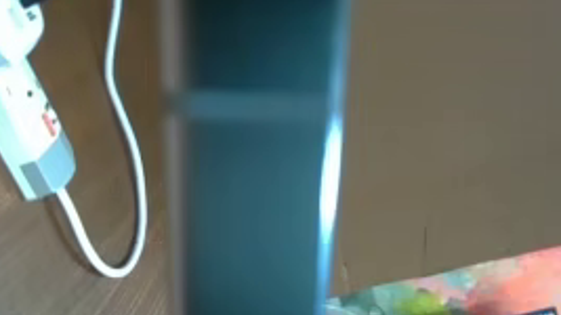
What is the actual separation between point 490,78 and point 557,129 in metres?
0.104

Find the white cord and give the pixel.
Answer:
(135, 156)

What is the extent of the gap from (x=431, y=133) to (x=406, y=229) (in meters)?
0.140

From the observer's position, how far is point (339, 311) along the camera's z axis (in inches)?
99.16

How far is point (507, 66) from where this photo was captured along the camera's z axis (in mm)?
818

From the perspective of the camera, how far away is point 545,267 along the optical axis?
7.978 feet

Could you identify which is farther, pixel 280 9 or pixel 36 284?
pixel 36 284

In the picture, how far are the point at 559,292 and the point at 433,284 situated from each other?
1.452ft

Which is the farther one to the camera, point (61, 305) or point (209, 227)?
point (61, 305)

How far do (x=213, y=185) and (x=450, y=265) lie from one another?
93.0cm

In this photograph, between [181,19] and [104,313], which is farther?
[104,313]

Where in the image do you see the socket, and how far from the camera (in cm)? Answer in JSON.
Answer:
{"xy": [28, 120], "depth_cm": 48.0}

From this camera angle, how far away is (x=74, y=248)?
1.752 feet

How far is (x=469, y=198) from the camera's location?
0.888 metres

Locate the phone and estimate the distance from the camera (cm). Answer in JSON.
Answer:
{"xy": [257, 156], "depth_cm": 4.6}

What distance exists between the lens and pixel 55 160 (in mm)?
500

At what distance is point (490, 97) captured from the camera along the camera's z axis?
0.834m

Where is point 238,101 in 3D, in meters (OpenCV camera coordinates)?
(-0.003, -0.004, 0.045)

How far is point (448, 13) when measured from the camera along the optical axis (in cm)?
80.3

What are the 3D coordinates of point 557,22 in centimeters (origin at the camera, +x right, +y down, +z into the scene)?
(30.8, -14.9, 79.3)
